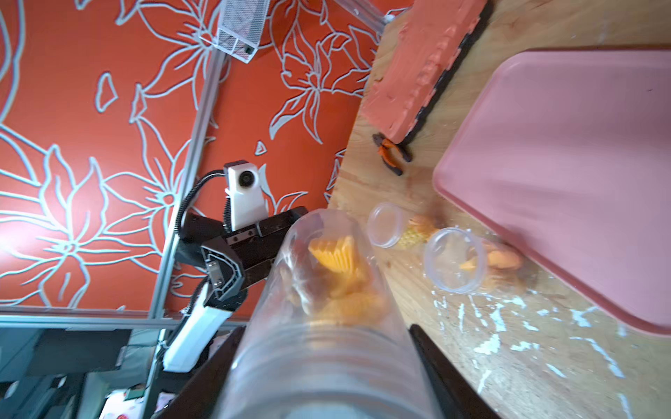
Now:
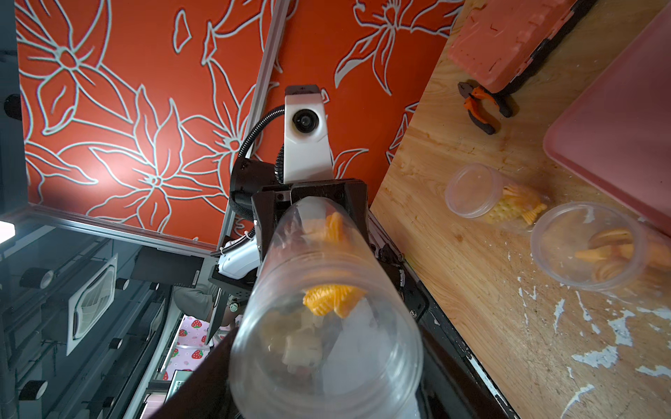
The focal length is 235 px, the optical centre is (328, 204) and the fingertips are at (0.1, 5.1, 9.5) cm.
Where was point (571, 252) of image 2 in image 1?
[457, 264]
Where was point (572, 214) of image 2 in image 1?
[452, 236]
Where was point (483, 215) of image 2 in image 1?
[396, 243]
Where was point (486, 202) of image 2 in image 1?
[395, 233]
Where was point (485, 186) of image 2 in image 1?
[392, 221]
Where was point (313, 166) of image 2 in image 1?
[255, 214]
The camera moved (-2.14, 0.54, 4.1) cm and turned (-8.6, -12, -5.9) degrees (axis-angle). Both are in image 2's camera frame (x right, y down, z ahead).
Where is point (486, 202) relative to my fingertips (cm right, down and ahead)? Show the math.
In image 1: (395, 233)
Lens distortion: small
With the camera's turn undone = (395, 233) rotated by (8.6, 12, 5.9) degrees = (450, 208)
Disparity in x = 450 − 486 = -36 px
Pixels from centre = 450 − 328 = 122 px
Depth = (focal length × move right − pixels from centre × move ahead) / disparity = (235 × (-2.14) − 122 × 4.1) / (-36) = (-502.9 − 500.2) / (-36) = -1003.1 / (-36) = 27.9 cm
Right of the camera = (x − centre x) × depth / focal length = (486 − 328) × 27.9 / 235 = 18.8 cm
Down from the camera = (y − centre y) × depth / focal length = (202 − 204) × 27.9 / 235 = -0.2 cm
From the fingertips = (right, down, depth) − fingertips = (18.8, -0.2, 27.9) − (0.1, 5.1, 9.5) = (18.7, -5.3, 18.4) cm
Would the fingertips close on that exact spot? no
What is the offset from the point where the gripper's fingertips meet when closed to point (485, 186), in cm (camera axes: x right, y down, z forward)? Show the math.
In image 1: (392, 221)
Lens distortion: small
With the camera's turn undone = (392, 221) rotated by (8.6, 12, 5.9) degrees = (448, 195)
Disparity in x = 448 − 485 = -37 px
Pixels from centre = 448 − 328 = 120 px
Depth = (focal length × move right − pixels from centre × move ahead) / disparity = (235 × (-2.14) − 120 × 4.1) / (-37) = (-502.9 − 492) / (-37) = -994.9 / (-37) = 26.9 cm
Right of the camera ≈ 18.0 cm
Down from the camera ≈ -1.9 cm
From the fingertips = (right, down, depth) − fingertips = (18.0, -1.9, 26.9) − (0.1, 5.1, 9.5) = (17.9, -7.0, 17.4) cm
Would the fingertips close on that exact spot? no
